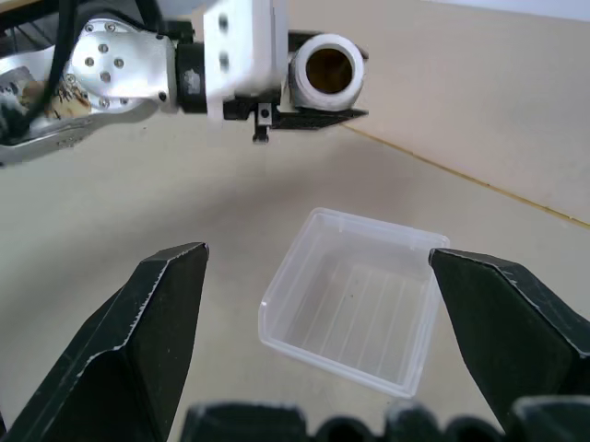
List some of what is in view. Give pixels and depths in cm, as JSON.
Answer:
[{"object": "jar", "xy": [327, 65], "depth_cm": 22.5}]

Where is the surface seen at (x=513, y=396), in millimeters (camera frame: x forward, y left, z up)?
(69, -43, -34)

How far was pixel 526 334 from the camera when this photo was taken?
66mm

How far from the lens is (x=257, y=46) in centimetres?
19.6

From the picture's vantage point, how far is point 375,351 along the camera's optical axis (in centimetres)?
24.6

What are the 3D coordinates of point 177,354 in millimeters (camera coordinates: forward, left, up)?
(78, 24, -29)

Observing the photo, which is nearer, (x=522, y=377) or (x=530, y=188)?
(x=522, y=377)

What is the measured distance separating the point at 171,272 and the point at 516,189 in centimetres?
33.5

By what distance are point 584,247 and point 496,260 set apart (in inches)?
10.40

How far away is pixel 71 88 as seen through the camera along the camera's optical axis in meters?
0.219

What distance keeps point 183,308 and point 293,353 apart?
186 millimetres

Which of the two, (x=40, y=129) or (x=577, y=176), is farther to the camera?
(x=577, y=176)

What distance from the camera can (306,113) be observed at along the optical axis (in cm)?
23.7

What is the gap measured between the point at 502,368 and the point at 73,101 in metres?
0.254

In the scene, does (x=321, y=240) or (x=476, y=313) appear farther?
(x=321, y=240)

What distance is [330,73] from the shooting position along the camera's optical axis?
0.744 ft

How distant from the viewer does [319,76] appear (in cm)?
22.8

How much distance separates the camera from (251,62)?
7.84 inches
